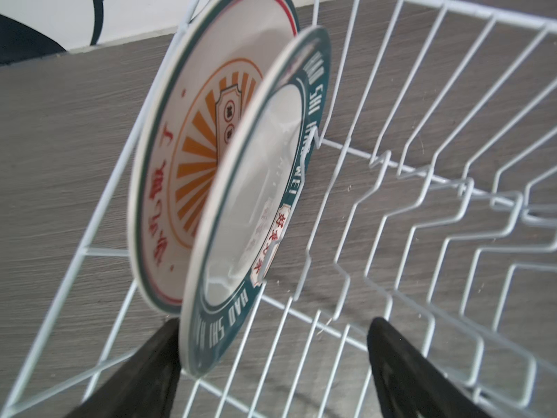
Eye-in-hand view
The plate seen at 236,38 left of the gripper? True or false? True
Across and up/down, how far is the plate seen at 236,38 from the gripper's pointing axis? In the tool frame, pointing the fingers straight at the plate seen at 236,38 calls for a shift of 0.6 inches to the left and 4.0 inches up.
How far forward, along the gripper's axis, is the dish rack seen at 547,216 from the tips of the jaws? The approach-axis offset between the TCP and the dish rack seen at 547,216 is 4.6 inches.
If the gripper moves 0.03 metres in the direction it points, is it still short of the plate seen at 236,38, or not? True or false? True
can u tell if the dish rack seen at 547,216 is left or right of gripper Aligning the TCP with the dish rack seen at 547,216 requires a shift to the right.
